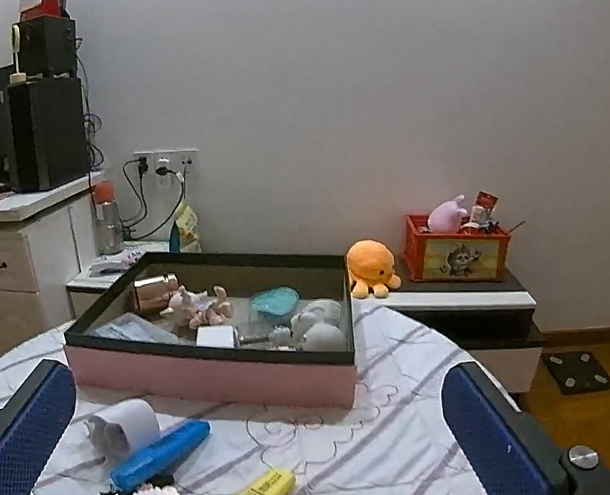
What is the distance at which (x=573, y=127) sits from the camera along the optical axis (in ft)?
4.415

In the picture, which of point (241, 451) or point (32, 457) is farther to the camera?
point (241, 451)

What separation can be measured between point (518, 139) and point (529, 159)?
83mm

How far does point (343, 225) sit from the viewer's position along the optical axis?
1.509 meters

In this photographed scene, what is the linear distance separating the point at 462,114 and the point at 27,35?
4.725 ft

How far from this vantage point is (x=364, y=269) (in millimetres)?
1251

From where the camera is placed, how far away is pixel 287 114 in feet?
4.571

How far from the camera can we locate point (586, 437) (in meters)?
1.095

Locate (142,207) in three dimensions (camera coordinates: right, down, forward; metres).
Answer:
(-0.585, -0.145, 1.514)

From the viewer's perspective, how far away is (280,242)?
1543 millimetres

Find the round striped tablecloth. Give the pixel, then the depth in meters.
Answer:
(379,473), 0.291 meters

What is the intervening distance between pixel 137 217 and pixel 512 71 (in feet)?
4.727

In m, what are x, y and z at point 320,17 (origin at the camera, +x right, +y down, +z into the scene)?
(0.065, -0.739, 1.282)

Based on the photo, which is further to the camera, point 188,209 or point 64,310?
point 188,209

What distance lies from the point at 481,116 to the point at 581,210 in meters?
0.557

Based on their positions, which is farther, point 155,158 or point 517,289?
point 155,158

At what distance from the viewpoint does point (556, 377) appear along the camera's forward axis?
1404 mm

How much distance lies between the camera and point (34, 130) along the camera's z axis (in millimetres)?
1118
